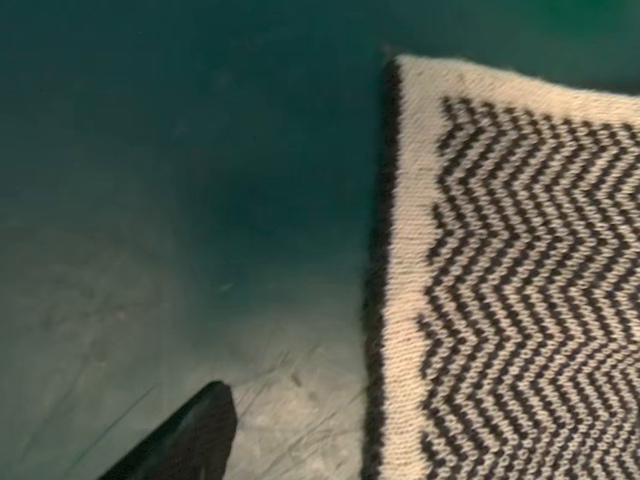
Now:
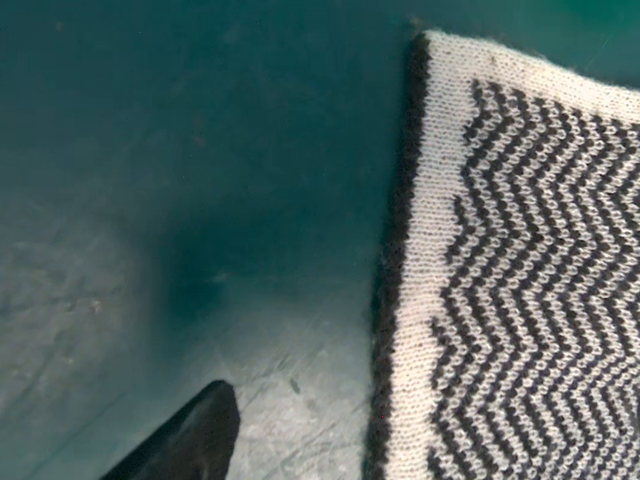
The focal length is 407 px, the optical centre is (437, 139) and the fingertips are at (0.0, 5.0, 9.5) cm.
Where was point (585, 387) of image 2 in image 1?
[571, 373]
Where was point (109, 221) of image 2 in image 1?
[128, 244]
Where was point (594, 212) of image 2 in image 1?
[570, 209]
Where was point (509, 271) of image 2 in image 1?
[489, 268]
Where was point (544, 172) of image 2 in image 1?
[517, 175]
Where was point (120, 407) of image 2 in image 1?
[146, 402]
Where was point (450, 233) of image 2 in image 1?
[431, 237]
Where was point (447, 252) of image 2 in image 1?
[428, 254]
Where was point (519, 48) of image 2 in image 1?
[487, 63]
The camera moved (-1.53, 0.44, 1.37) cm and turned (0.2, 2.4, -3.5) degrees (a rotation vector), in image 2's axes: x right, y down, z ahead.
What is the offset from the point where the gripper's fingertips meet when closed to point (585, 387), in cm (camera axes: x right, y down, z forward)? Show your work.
Match in image 1: (571, 373)
Lens distortion: small
Corrected for the turn = (571, 373) rotated by (-0.2, -2.4, 3.5) degrees = (538, 379)
Parallax in x = 538 - 585 = -47 px
Pixels from centre = 538 - 437 = 101 px
Depth = (focal length · move right - pixels from centre · move ahead) / parallax = (407 · (-1.53) - 101 · 1.37) / (-47) = (-622.71 - 138.37) / (-47) = -761.08 / (-47) = 16.2 cm
Right of the camera ≈ 5.9 cm
Down from the camera ≈ 9.2 cm
Offset = (right, down, depth) - fingertips = (5.9, 9.2, 16.2) - (0.0, 5.0, 9.5) = (5.9, 4.2, 6.7) cm
Between the fingers? no
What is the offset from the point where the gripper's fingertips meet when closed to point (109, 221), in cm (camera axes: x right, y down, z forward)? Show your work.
Match in image 1: (128, 244)
Lens distortion: small
Corrected for the turn = (128, 244) rotated by (-0.2, -2.4, 3.5) degrees = (94, 229)
Parallax in x = 94 - 109 = -15 px
Pixels from centre = 94 - 437 = -343 px
Depth = (focal length · move right - pixels from centre · move ahead) / parallax = (407 · (-1.53) - (-343) · 1.37) / (-15) = (-622.71 - (-469.91)) / (-15) = -152.8 / (-15) = 10.2 cm
Right of the camera ≈ -8.2 cm
Down from the camera ≈ 1.9 cm
Offset = (right, down, depth) - fingertips = (-8.2, 1.9, 10.2) - (0.0, 5.0, 9.5) = (-8.2, -3.1, 0.7) cm
Between the fingers? no
